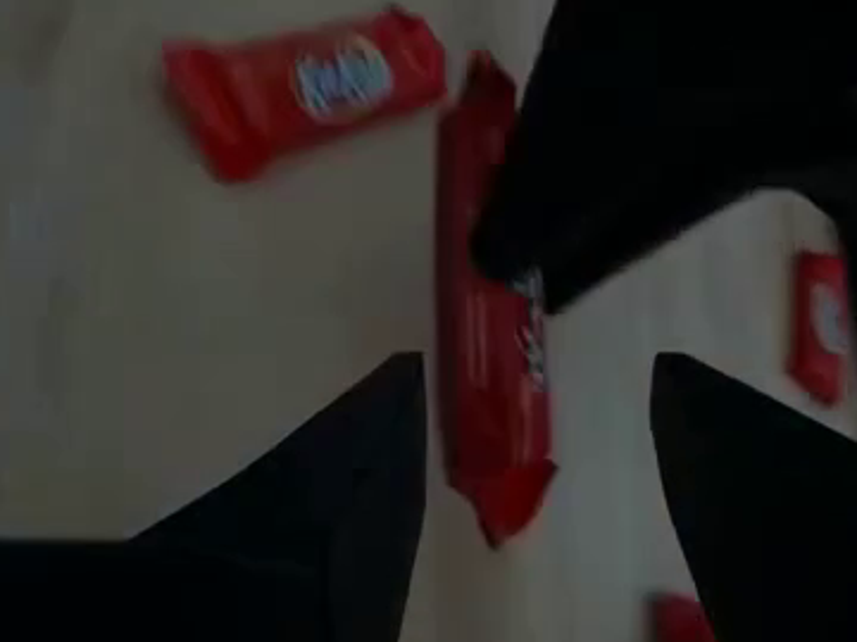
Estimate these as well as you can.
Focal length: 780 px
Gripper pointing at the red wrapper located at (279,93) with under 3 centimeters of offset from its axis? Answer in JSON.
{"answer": false}
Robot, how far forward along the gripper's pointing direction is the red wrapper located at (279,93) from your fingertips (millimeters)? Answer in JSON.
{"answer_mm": 112}
